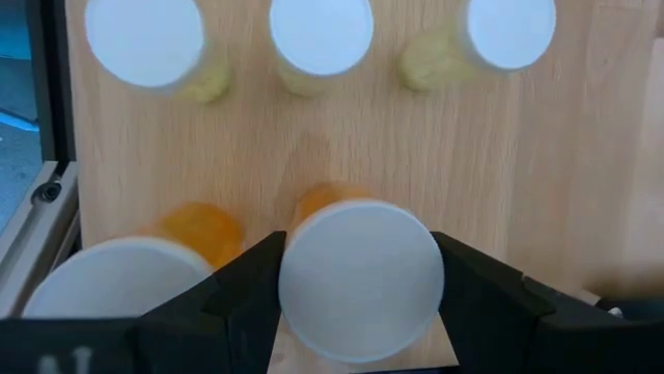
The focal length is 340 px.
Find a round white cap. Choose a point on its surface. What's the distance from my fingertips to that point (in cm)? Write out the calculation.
Where the fingertips would meet: at (364, 242), depth ≈ 10.9 cm
Round white cap: at (146, 32), depth ≈ 7.8 cm
Ahead = object depth − fingertip depth = 7.8 − 10.9 = -3.1 cm
Right of the fingertips ≈ -5.4 cm
Down from the fingertips ≈ -5.4 cm
Distance = √(ahead² + right² + down²) = √((-3.1)² + (-5.4)² + (-5.4)²) = 8.2 cm
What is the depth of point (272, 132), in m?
0.146
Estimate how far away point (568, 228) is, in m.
0.226
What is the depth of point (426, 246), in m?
0.091
